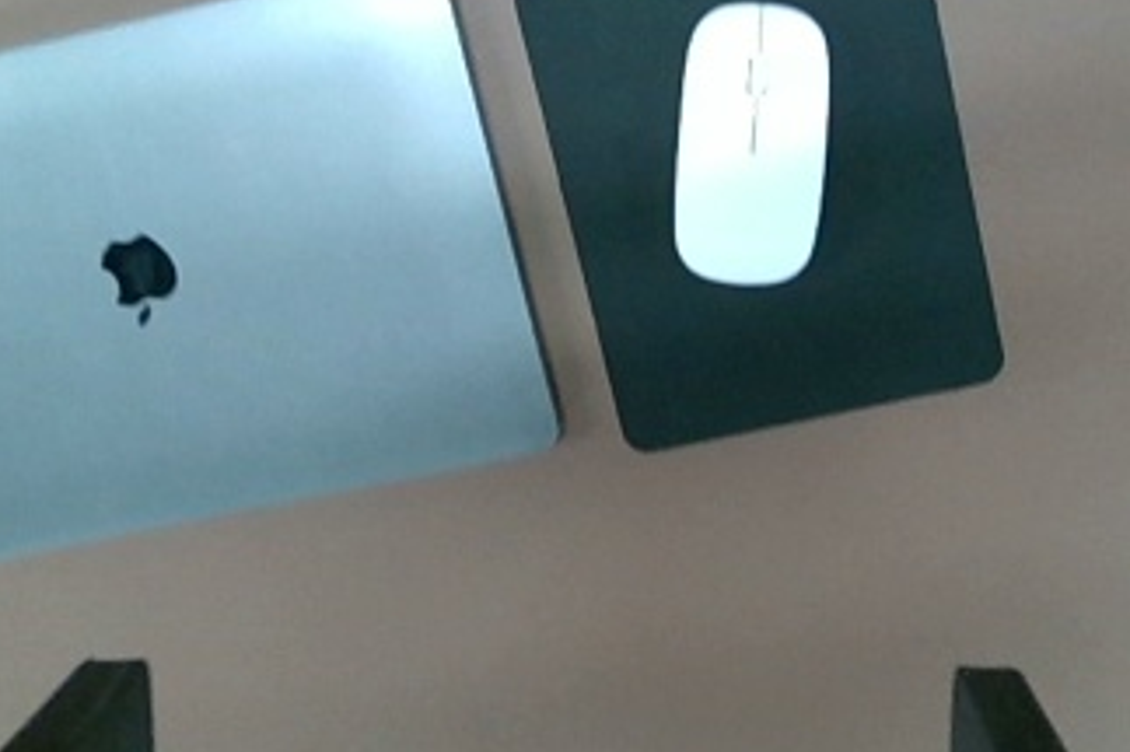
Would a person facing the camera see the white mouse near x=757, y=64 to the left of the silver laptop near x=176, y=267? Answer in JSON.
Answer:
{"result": "yes"}
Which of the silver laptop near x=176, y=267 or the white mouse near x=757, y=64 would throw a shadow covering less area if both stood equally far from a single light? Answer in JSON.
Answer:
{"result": "the white mouse"}
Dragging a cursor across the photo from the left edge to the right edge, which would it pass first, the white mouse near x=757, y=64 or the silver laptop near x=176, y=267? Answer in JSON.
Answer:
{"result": "the silver laptop"}
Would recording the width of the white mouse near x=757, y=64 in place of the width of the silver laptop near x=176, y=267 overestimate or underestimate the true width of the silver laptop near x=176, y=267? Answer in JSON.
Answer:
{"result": "underestimate"}
